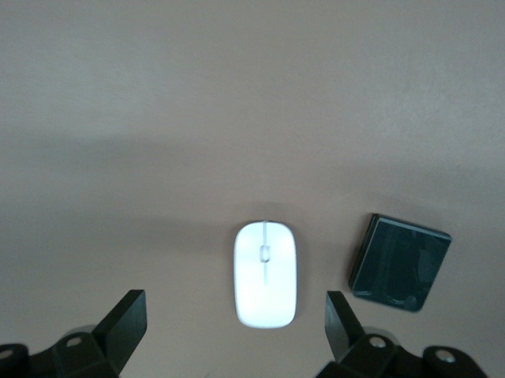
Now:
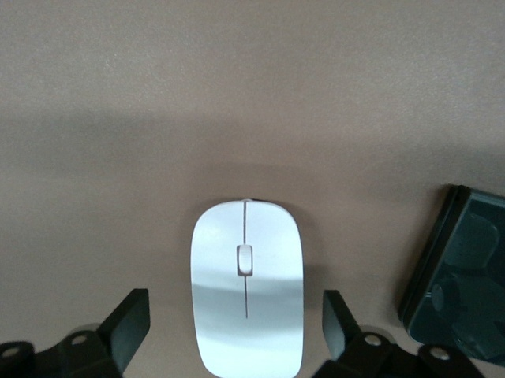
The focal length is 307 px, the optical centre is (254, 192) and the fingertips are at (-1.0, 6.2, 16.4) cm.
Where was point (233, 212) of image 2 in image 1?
[258, 228]
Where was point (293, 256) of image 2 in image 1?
[291, 251]
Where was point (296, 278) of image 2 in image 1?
[292, 263]
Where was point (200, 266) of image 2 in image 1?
[240, 257]
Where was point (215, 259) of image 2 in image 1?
[247, 253]
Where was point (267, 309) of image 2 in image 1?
[276, 281]
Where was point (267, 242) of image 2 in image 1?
[277, 244]
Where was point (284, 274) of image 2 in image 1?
[286, 261]
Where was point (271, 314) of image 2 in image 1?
[278, 283]
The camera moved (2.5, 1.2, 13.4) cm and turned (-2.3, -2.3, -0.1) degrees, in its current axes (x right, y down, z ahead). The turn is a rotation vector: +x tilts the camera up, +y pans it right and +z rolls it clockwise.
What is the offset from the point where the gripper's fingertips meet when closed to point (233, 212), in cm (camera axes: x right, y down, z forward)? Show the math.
Match in image 1: (258, 228)
Lens distortion: small
Without the rotation = (258, 228) rotated by (2.3, 2.3, 0.1) degrees = (270, 216)
Shift in x = 270 - 233 = 37 px
Pixels from centre = 270 - 254 = 16 px
Depth = (focal length · move right - pixels from centre · move ahead) / shift = (307 · 2.5 - 16 · 13.4) / 37 = (767.5 - 214.4) / 37 = 553.1 / 37 = 14.9 cm
Right of the camera = (x - centre x) · depth / focal length = (233 - 254) · 14.9 / 307 = -1.0 cm
Down from the camera = (y - centre y) · depth / focal length = (212 - 192) · 14.9 / 307 = 1.0 cm
From the fingertips = (right, down, depth) - fingertips = (-1.0, 1.0, 14.9) - (-1.0, 6.2, 16.4) = (0.0, -5.2, -1.5) cm
Would closing now pinch that exact spot? no
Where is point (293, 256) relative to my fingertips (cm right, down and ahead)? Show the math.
Match in image 1: (291, 251)
Lens distortion: small
Without the rotation = (291, 251) rotated by (2.3, 2.3, 0.1) degrees = (303, 239)
Shift in y = 239 - 256 = -17 px
Pixels from centre = 239 - 192 = 47 px
Depth = (focal length · move down - pixels from centre · move ahead) / shift = (307 · 1.2 - 47 · 13.4) / (-17) = (368.4 - 629.8) / (-17) = -261.4 / (-17) = 15.4 cm
Right of the camera = (x - centre x) · depth / focal length = (293 - 254) · 15.4 / 307 = 2.0 cm
Down from the camera = (y - centre y) · depth / focal length = (256 - 192) · 15.4 / 307 = 3.2 cm
From the fingertips = (right, down, depth) - fingertips = (2.0, 3.2, 15.4) - (-1.0, 6.2, 16.4) = (3.0, -3.0, -1.0) cm
Would closing now pinch that exact spot? no
